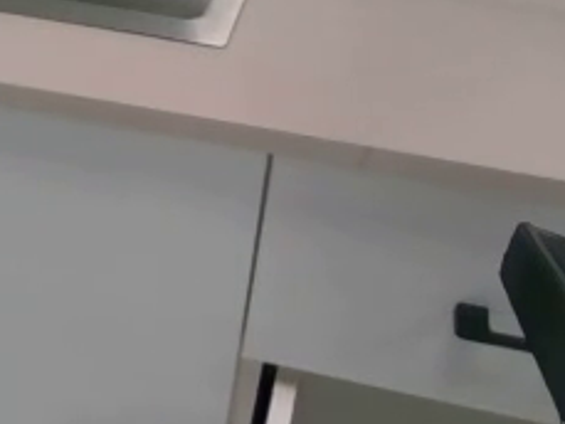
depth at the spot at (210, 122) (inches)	16.1
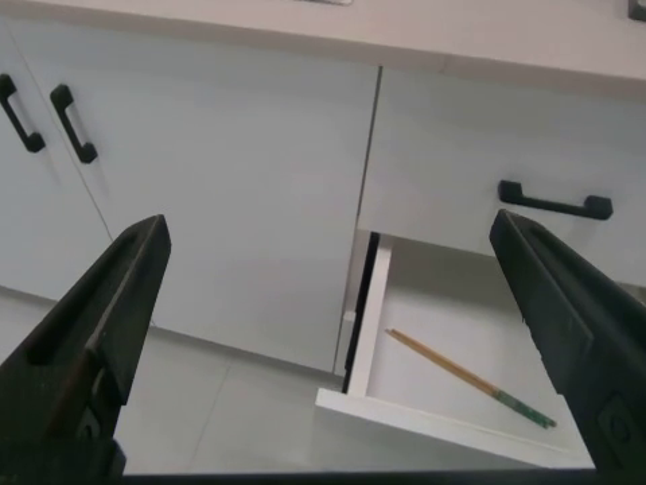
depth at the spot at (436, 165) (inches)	16.1
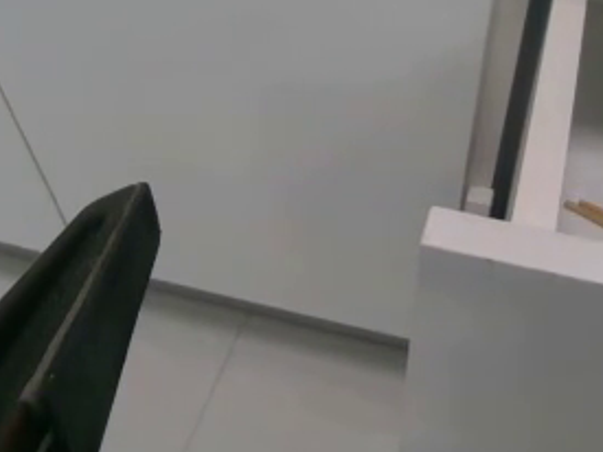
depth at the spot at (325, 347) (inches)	29.5
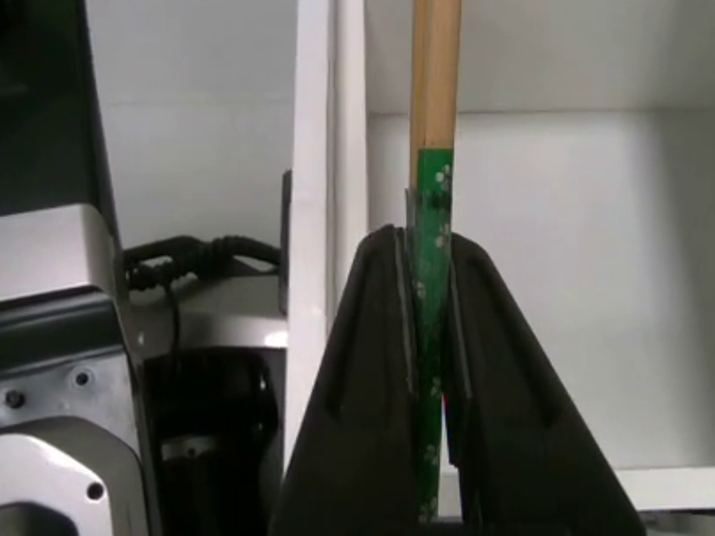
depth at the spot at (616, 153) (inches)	17.6
